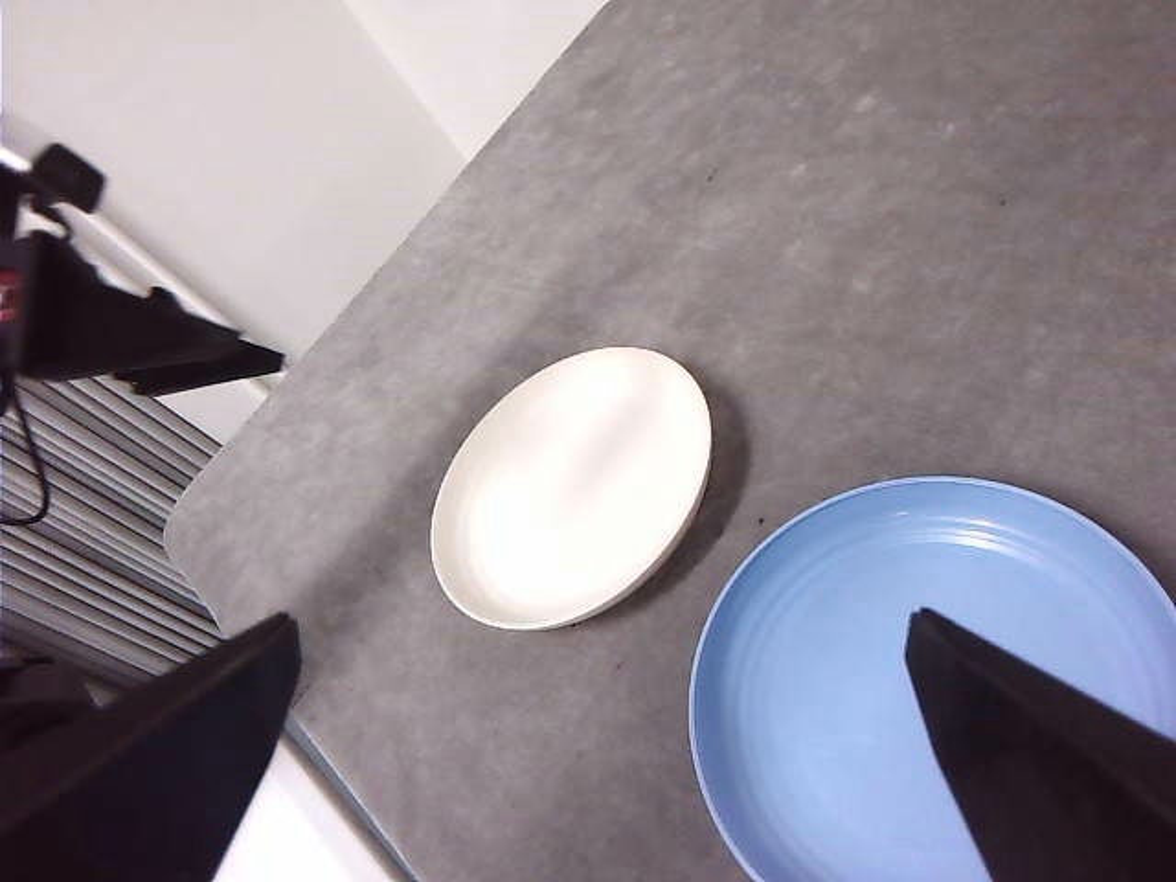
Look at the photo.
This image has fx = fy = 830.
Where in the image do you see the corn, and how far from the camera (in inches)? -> not visible
